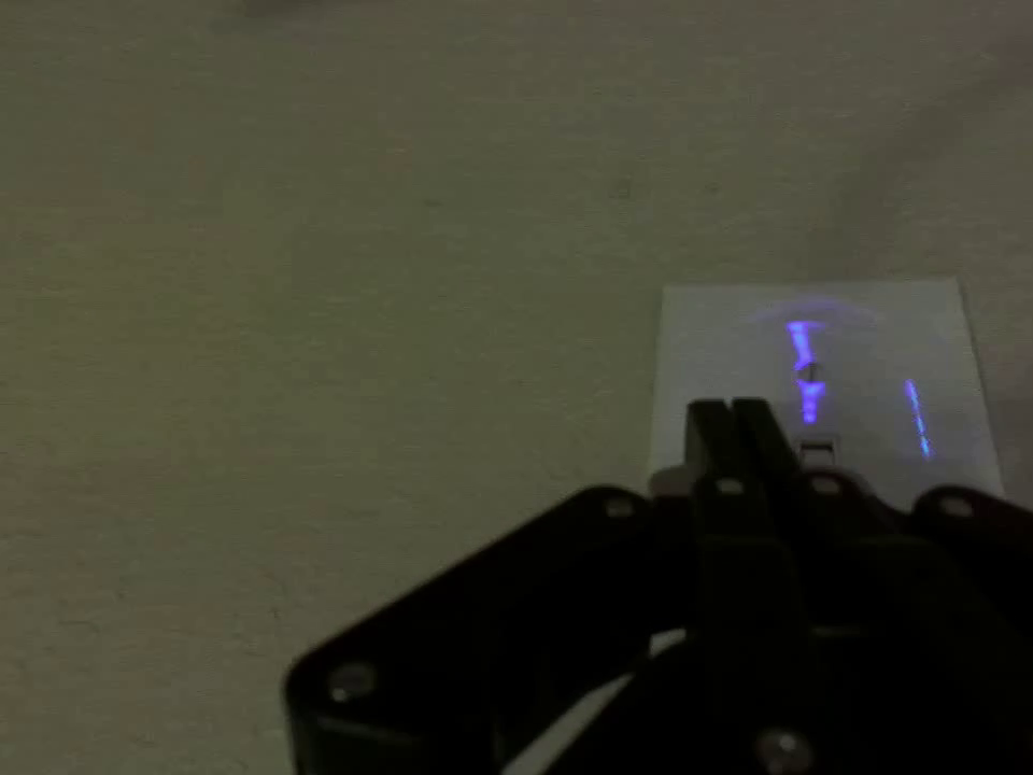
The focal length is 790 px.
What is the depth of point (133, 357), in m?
0.25
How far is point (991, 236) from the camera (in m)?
0.22
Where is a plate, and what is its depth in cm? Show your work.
Position in the image: (886, 344)
Opposite edges: (653, 400), (983, 391)
Size in pixels = sqrt((983 - 653)**2 + (400 - 391)**2) = 330 px
Actual size ~ 8.3 cm
Depth = focal length * actual size / size in pixels = 790 * 8.3 / 330 = 19.9 cm
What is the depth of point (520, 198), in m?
0.27
